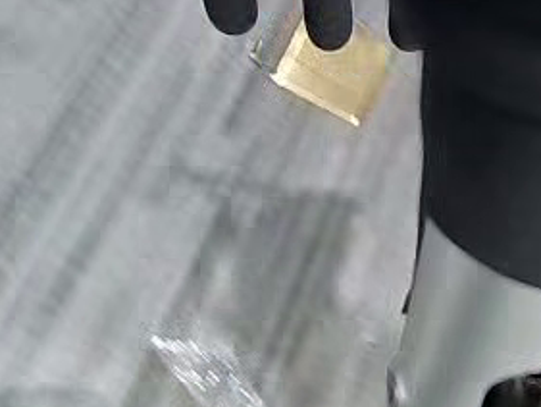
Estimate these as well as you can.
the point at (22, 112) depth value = 27.0in.
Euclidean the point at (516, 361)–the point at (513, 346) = 0.2in.
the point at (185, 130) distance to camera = 27.1in.
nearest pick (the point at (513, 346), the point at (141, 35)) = The point at (513, 346).
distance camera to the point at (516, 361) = 4.2in.
